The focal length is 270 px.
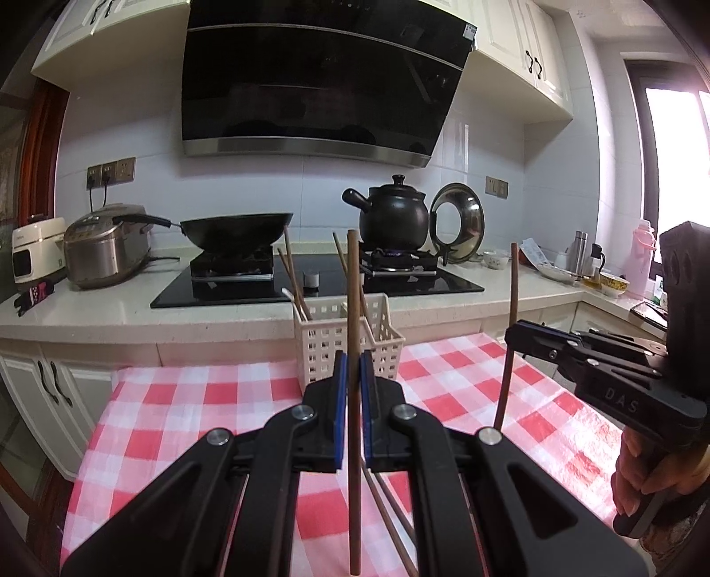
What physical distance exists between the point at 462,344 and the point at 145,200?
1.14 metres

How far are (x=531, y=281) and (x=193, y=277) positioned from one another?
106.7 centimetres

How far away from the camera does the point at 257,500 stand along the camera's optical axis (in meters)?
0.04

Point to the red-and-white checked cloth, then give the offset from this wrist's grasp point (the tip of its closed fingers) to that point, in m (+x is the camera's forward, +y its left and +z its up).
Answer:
(222, 400), offset (0.240, 0.205, -0.134)

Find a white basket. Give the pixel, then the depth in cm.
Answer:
(328, 346), 34.6 cm

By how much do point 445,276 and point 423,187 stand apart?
1.722 feet

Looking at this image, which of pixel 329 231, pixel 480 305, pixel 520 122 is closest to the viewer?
pixel 480 305

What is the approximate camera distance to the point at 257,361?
18.79 inches

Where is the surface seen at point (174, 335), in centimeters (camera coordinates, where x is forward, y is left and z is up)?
(39.7, 31.1, -7.5)

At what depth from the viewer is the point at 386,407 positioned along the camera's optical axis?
0.08 m

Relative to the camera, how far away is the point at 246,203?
0.91m

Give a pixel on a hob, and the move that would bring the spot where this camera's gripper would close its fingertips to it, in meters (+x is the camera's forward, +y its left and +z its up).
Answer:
(324,285), offset (0.493, 0.067, 0.050)

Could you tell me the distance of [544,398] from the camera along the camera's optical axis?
1.261ft

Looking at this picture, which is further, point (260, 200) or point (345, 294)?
point (260, 200)

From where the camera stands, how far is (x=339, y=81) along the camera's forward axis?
26.16 inches

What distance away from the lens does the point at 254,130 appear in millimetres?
727

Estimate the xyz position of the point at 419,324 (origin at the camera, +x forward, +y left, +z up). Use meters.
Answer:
(0.547, -0.134, -0.065)

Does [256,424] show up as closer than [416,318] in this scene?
Yes

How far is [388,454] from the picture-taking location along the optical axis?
6.3cm

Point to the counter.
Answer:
[111, 311]

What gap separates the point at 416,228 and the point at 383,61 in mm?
564
